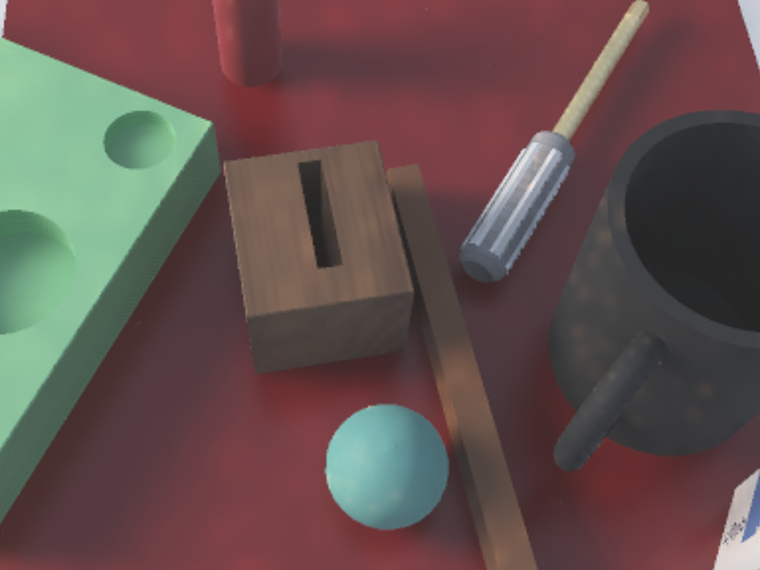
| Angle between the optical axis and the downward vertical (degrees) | 27 deg |
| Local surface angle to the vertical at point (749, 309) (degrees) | 2 deg |
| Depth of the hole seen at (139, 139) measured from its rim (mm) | 8 millimeters |
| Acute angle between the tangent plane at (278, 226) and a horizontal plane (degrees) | 0 deg |
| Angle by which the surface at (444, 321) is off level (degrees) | 0 deg |
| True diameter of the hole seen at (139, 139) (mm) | 26 millimeters |
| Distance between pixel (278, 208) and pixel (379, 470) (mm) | 94 millimeters |
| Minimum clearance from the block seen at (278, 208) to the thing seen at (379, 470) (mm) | 28 millimeters |
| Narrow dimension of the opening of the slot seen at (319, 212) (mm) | 9 millimeters |
